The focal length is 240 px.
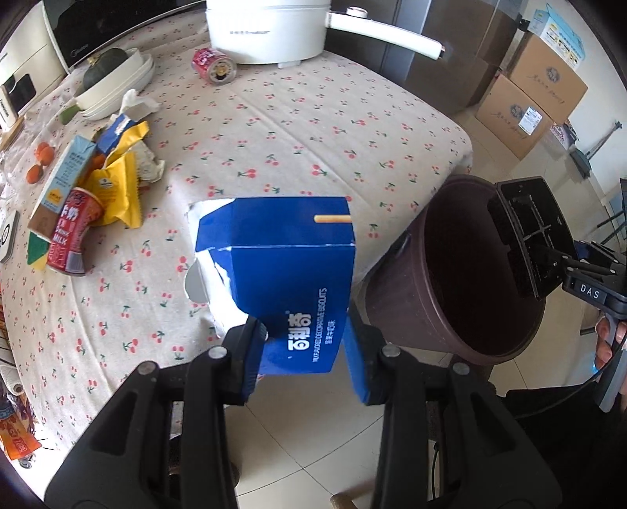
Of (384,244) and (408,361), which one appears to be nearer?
(408,361)

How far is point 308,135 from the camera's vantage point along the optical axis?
24.2 cm

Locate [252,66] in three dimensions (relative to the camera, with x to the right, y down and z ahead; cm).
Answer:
(-8.7, -31.0, 32.4)

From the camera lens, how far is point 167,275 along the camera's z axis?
0.184 metres

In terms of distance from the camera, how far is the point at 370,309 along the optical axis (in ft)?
1.483

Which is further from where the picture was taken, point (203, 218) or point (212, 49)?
point (212, 49)

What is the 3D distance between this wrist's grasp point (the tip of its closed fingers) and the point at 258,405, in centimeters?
40.0

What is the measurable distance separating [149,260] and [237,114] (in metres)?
0.196

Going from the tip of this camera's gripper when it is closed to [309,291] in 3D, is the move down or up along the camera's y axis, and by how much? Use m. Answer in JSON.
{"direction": "up", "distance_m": 0.017}

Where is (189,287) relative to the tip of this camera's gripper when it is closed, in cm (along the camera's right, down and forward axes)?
(-6.8, -1.0, 0.2)

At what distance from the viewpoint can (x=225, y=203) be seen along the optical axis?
94 millimetres

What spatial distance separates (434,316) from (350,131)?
0.716 feet

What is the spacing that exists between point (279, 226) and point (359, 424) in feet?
1.651

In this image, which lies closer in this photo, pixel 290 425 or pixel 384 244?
pixel 384 244

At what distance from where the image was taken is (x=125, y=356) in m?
0.151

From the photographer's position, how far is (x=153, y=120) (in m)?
0.254

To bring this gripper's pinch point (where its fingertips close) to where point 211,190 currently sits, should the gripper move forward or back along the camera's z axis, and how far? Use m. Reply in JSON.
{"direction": "forward", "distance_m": 0.073}

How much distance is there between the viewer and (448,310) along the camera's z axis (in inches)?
18.02

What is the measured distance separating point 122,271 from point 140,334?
6.5 cm

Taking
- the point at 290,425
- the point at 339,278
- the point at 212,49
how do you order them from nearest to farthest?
the point at 339,278 < the point at 212,49 < the point at 290,425

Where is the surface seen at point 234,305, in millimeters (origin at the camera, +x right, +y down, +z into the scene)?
(-29, 25, 97)

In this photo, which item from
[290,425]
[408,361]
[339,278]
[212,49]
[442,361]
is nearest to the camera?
[408,361]

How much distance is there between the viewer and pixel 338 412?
402mm

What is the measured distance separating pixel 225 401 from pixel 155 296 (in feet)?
0.499

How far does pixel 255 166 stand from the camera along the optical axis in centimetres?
21.8

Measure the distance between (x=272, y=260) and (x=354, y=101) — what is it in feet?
0.964

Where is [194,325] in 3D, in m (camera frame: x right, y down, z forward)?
(-0.080, 0.058, 0.157)
